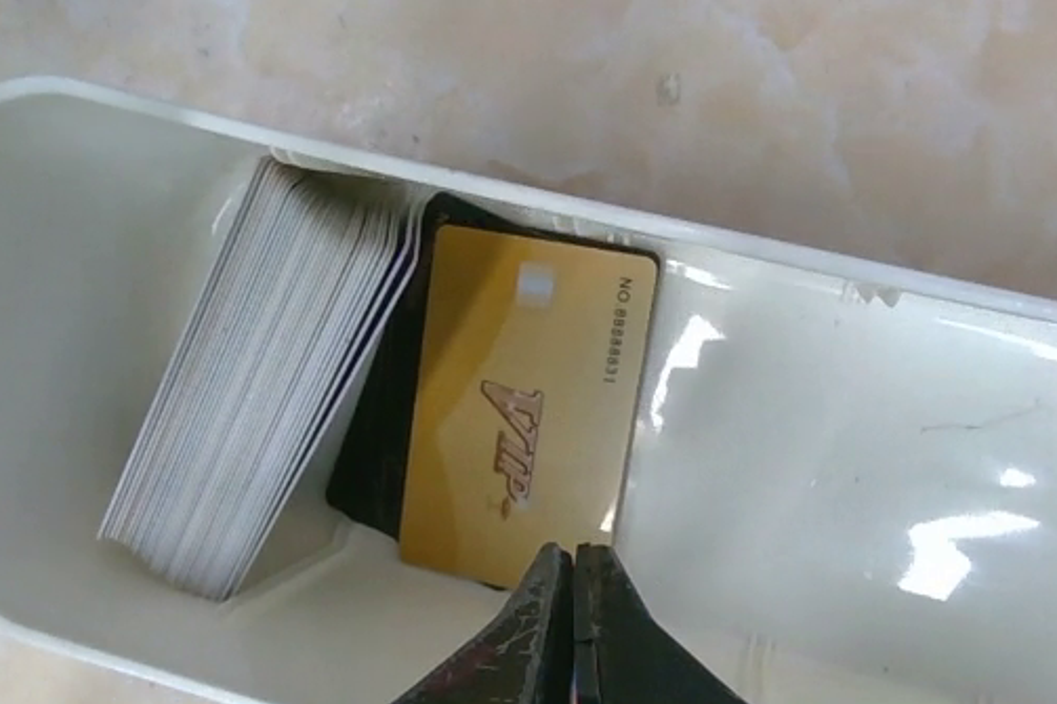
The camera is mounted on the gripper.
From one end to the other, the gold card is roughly 3 in.
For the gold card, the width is 2 in.
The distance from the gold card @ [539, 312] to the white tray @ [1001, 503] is 5 in.
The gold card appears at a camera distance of 8 in.
